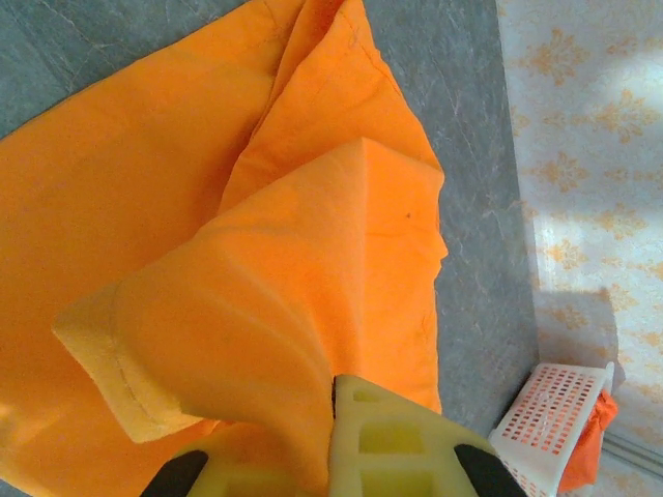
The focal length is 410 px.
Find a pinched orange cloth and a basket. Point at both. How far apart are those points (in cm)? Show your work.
Pinched orange cloth: at (167, 171), depth ~ 18.8 cm
Basket: at (535, 439), depth ~ 56.5 cm
Gap in the image plane ~ 47.4 cm
Depth gap = 56.5 - 18.8 = 37.7 cm
Total distance = sqrt(gap in the image plane**2 + depth gap**2) = sqrt(47.4**2 + 37.7**2) = 60.6 cm
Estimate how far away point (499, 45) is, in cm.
40.6
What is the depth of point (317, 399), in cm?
8.0
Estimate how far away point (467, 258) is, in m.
0.445
